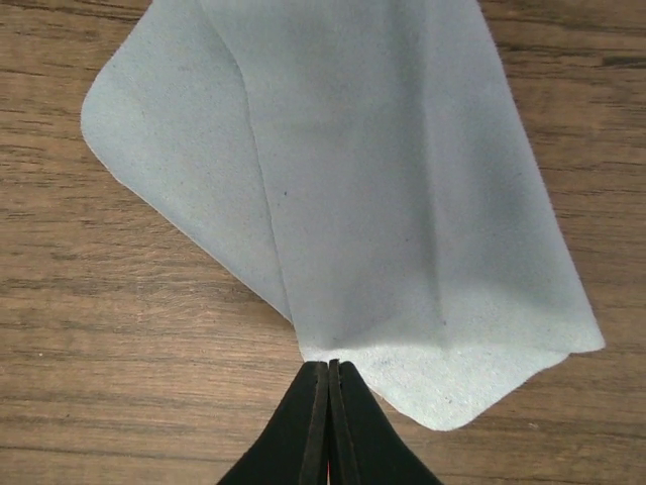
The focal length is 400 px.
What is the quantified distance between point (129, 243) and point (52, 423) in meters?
0.068

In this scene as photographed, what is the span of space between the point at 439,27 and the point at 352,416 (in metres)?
0.081

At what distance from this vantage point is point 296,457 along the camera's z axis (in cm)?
5.5

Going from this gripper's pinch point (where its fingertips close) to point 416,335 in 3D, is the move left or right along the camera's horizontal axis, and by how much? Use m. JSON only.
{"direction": "right", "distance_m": 0.024}

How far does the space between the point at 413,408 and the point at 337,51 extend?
9.9cm

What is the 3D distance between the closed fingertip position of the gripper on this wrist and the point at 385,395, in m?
0.028

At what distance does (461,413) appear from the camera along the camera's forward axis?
0.385ft

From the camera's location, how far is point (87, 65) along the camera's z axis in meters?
0.088

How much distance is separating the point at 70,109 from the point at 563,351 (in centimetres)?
13.9

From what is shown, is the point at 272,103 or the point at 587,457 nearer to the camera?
the point at 272,103

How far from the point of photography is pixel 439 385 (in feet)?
0.373

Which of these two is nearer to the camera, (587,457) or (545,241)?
(545,241)

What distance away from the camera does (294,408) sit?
2.71 inches

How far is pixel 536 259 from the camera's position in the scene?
0.099 metres

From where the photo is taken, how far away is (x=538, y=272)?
99 millimetres

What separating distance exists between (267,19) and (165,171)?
4.2 cm

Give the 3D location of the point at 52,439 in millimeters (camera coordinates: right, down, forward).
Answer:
(-84, 62, 123)

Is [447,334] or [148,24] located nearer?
[148,24]

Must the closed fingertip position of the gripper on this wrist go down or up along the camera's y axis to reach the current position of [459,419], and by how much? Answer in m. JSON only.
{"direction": "down", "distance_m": 0.019}

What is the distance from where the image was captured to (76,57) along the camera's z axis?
88 millimetres

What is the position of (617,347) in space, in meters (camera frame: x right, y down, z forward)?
(0.084, 0.030, 0.110)

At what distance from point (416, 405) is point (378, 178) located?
0.069 metres

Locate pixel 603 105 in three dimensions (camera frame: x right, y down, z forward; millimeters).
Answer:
(65, -32, 90)

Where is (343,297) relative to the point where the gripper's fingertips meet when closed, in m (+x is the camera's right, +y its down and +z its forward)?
(0.004, -0.020, 0.010)

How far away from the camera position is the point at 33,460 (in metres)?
0.126
